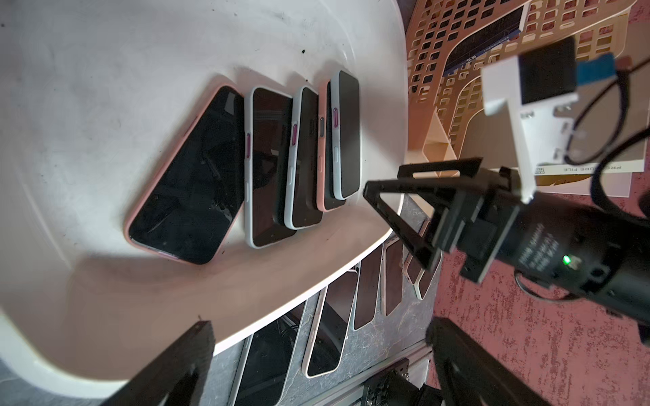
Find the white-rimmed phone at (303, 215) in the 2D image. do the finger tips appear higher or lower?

Lower

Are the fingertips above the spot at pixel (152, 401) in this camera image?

Yes

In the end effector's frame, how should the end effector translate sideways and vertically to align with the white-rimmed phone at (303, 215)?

Left 23mm, down 47mm

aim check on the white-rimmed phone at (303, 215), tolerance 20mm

No

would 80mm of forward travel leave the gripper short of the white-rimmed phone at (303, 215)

Yes

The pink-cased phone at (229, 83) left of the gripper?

Yes

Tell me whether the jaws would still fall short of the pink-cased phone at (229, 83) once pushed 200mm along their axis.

No

